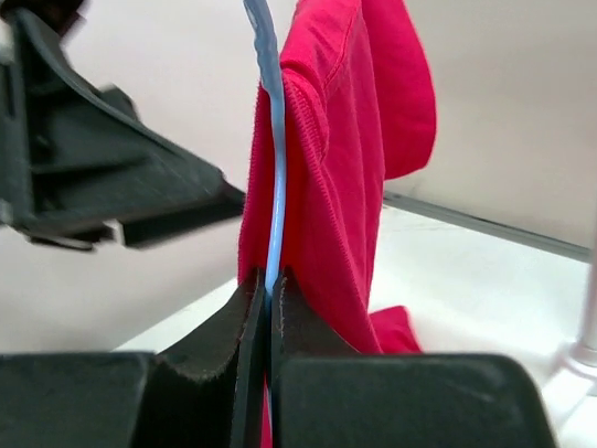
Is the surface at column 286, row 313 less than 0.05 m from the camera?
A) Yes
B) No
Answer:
B
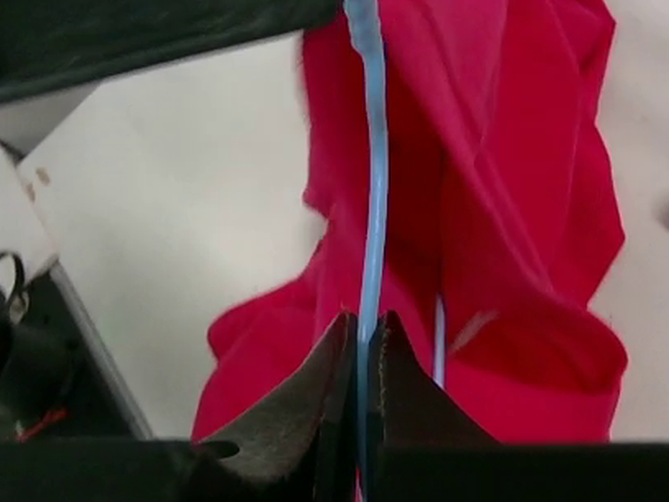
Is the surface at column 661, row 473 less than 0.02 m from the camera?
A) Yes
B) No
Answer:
B
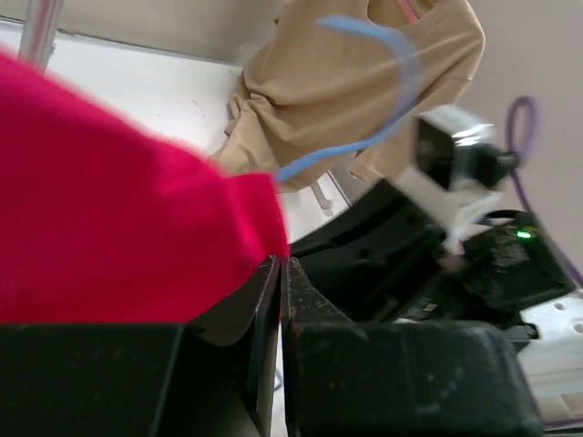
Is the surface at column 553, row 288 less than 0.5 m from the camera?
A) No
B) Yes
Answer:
B
